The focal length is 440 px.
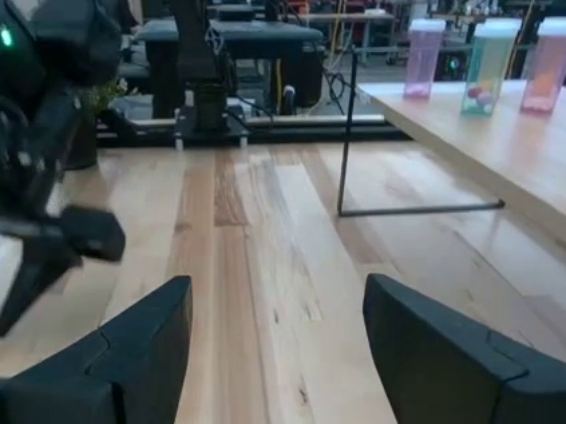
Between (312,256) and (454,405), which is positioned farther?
(312,256)

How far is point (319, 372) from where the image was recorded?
297 millimetres

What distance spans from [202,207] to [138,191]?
0.339ft

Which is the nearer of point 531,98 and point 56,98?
point 56,98

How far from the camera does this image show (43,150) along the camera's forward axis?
0.306 m

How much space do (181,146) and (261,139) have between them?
0.138 meters

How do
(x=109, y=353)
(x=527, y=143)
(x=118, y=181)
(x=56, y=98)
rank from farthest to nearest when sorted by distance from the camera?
(x=118, y=181)
(x=56, y=98)
(x=527, y=143)
(x=109, y=353)

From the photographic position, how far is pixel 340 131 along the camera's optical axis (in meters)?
0.774

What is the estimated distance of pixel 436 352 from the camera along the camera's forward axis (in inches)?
2.99

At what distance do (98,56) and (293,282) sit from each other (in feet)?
0.829

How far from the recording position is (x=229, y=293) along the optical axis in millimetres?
370

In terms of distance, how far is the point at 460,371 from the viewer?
6.9cm

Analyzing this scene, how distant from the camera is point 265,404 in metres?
0.270

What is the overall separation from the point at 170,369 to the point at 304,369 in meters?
0.232

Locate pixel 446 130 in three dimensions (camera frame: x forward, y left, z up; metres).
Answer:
(0.304, -0.109, 0.055)

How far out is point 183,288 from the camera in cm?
9.4

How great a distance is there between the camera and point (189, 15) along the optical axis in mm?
590

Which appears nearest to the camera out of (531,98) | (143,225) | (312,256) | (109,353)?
(109,353)

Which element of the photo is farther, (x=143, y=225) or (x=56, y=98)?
(x=143, y=225)

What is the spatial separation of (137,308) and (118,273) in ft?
1.086

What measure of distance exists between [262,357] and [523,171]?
199 millimetres

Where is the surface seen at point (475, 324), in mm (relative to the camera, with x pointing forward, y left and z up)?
(80, -34, -20)

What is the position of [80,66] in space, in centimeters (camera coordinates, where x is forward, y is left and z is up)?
(33.4, 16.3, 11.8)
